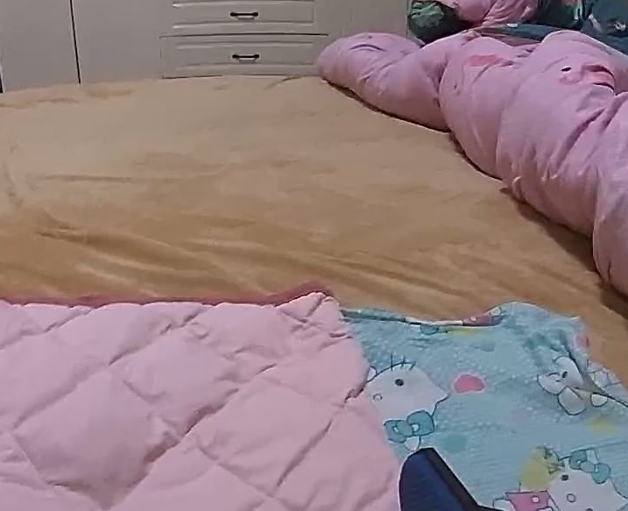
The point at column 89, row 17 is farther from the camera than the point at column 526, row 504 by 71.8 inches.
The straight-line distance between the point at column 89, row 17 and the point at column 521, row 239 is 87.4 inches.
From the lens, the point at column 521, row 239 is about 29.4 inches away.
